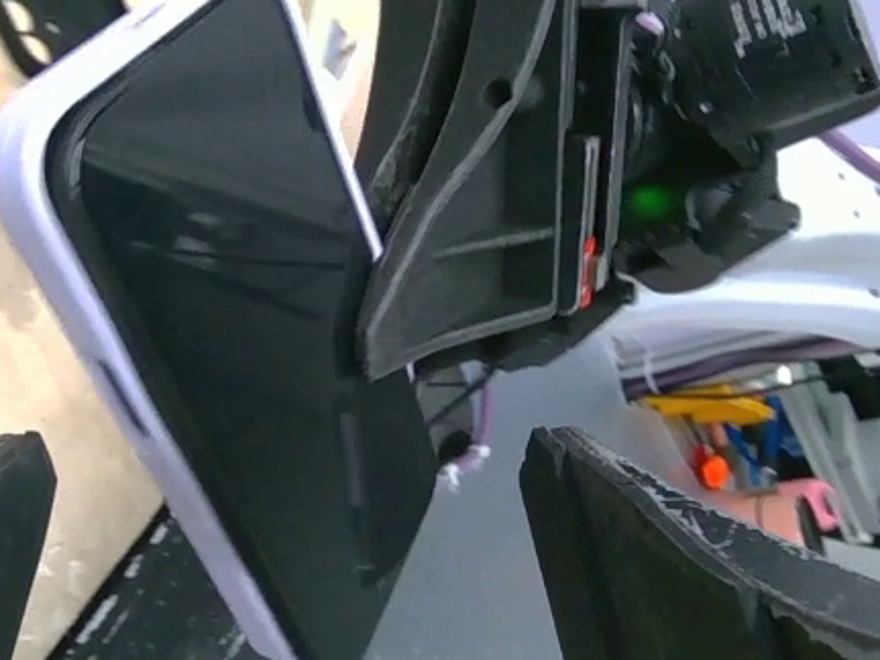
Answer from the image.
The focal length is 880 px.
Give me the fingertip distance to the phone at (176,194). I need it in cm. 4.7
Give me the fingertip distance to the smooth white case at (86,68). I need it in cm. 6.9
